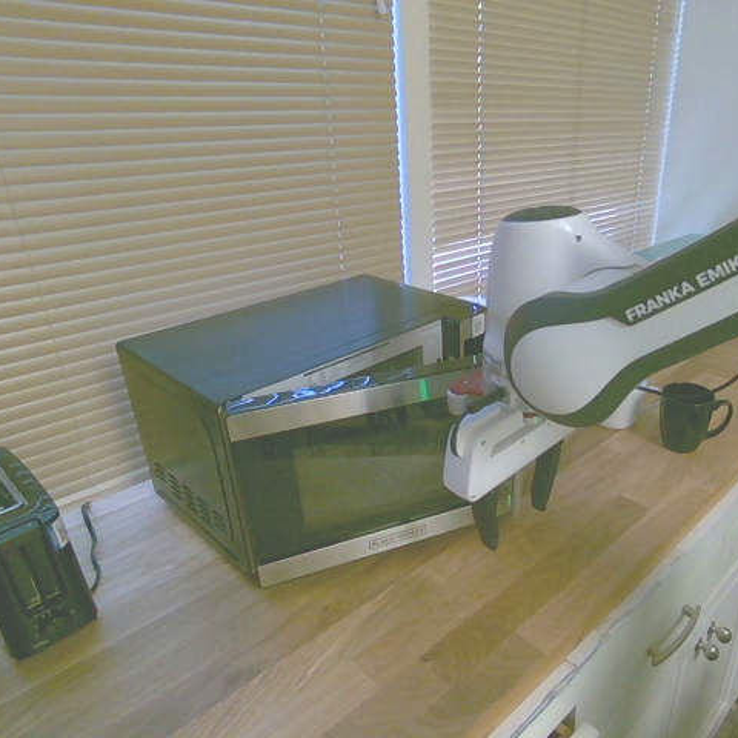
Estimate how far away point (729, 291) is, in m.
0.355
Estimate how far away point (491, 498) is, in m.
0.604
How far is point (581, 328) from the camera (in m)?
0.405
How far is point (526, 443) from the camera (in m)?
0.605
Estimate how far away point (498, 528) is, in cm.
63.6
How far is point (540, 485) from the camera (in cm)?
69.6
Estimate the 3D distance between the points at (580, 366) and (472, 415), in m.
0.156
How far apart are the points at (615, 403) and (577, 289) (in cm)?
9.2
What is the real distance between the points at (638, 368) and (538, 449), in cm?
25.0
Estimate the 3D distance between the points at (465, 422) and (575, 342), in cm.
16.9
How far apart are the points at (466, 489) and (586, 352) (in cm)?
21.0
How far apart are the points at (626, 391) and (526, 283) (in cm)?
14.6
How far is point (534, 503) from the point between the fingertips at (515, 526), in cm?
4.1
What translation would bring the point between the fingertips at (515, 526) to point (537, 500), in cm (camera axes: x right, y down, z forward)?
2.7, -2.5, 2.1
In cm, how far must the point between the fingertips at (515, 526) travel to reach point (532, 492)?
4.5
